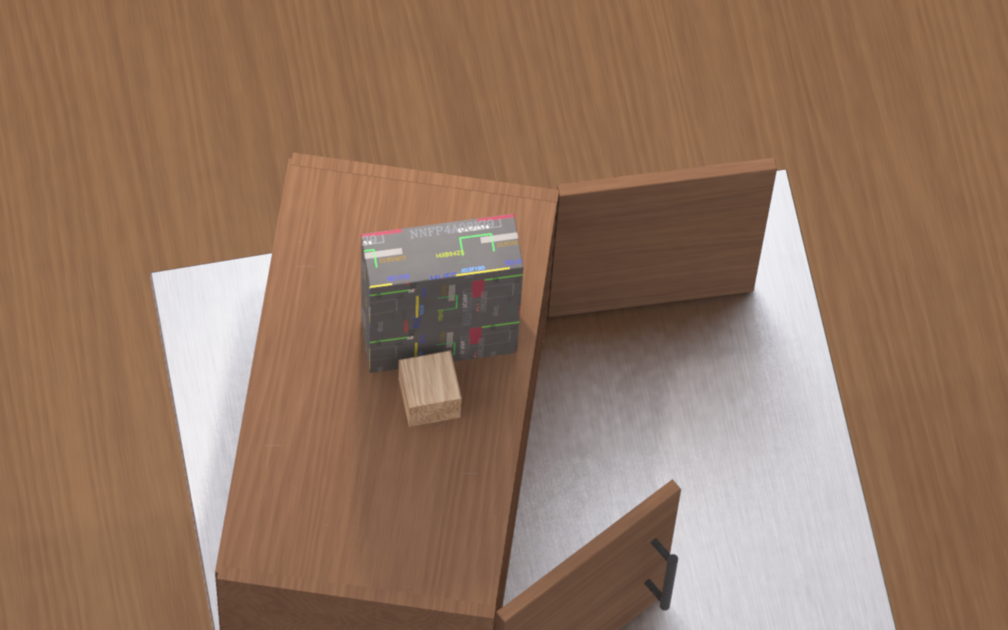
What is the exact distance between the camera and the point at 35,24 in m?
6.00

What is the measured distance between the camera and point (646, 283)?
4.96 metres

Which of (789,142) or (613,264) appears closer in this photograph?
(613,264)

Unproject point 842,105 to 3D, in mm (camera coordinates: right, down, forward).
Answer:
(437, -270, 5988)

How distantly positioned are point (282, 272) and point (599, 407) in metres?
0.46

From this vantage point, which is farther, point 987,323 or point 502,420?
point 987,323

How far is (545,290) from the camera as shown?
4927mm

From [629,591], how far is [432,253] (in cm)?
50.1

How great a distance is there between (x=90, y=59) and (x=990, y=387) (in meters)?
1.23

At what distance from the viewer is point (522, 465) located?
16.160 ft

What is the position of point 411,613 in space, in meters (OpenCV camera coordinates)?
(-0.091, 0.293, 4.558)

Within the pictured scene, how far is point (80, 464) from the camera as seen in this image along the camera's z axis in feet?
18.89

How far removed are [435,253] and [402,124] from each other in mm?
1507

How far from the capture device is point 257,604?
181.04 inches

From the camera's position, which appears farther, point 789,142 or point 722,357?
point 789,142

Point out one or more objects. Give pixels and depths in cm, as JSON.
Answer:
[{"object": "cube", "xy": [429, 388], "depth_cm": 457.9}]

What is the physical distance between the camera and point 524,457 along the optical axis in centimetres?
492.9

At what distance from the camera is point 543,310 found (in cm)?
497.5
